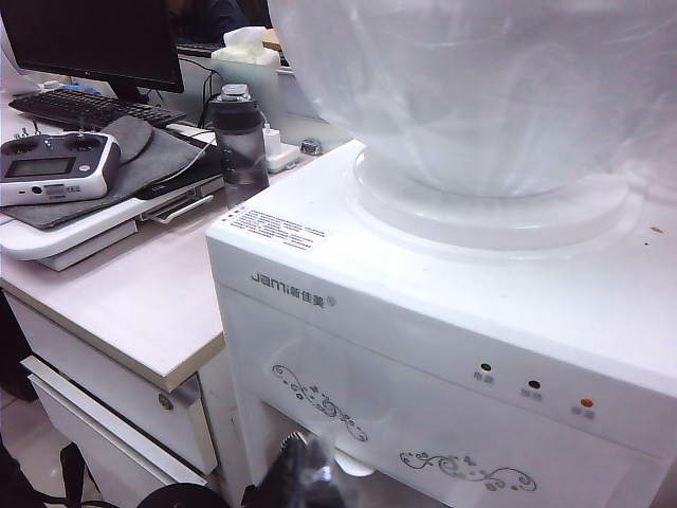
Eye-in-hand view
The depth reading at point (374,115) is 26.9 centimeters.
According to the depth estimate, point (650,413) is 21.5 centimeters from the camera.
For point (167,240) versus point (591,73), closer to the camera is point (591,73).
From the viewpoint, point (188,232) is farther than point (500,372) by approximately 50.6 centimeters.
